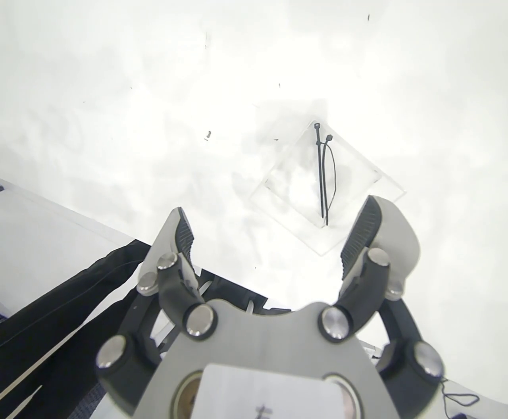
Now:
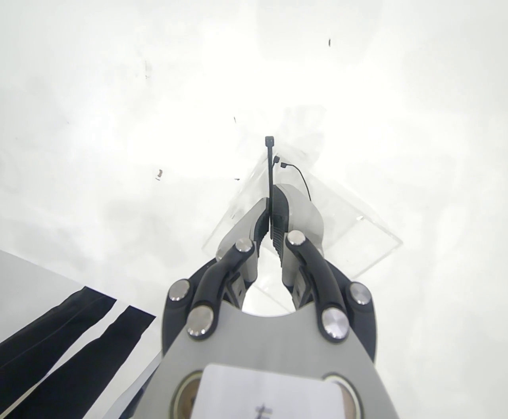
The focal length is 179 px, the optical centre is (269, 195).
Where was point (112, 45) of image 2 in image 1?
[177, 18]
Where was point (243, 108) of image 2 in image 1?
[287, 76]
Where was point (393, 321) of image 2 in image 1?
hidden
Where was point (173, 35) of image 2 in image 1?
[232, 10]
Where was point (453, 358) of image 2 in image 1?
[447, 300]
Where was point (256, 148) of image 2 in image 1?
[295, 112]
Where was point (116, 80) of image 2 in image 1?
[178, 50]
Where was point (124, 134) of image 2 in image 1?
[180, 99]
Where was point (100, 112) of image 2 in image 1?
[160, 79]
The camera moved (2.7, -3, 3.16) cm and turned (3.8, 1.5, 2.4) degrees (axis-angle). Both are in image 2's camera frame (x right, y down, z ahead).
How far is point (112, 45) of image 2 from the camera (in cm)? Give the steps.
Match in image 1: (177, 18)
Lens distortion: small
With the camera's turn undone = (177, 18) rotated by (-3.8, -1.5, -2.4) degrees = (170, 42)
Parallax in x = 170 - 112 = 58 px
Pixels from centre = 170 - 269 = -99 px
Depth = (focal length × move right - pixels from centre × move ahead) / parallax = (179 × 2.7 - (-99) × 3.16) / 58 = (483.3 - (-312.84)) / 58 = 796.14 / 58 = 13.7 cm
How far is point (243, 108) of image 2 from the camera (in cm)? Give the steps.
Match in image 1: (287, 76)
Lens distortion: small
With the camera's turn undone = (287, 76) rotated by (-3.8, -1.5, -2.4) degrees = (277, 92)
Parallax in x = 277 - 243 = 34 px
Pixels from centre = 277 - 269 = 8 px
Depth = (focal length × move right - pixels from centre × move ahead) / parallax = (179 × 2.7 - 8 × 3.16) / 34 = (483.3 - 25.28) / 34 = 458.02 / 34 = 13.5 cm
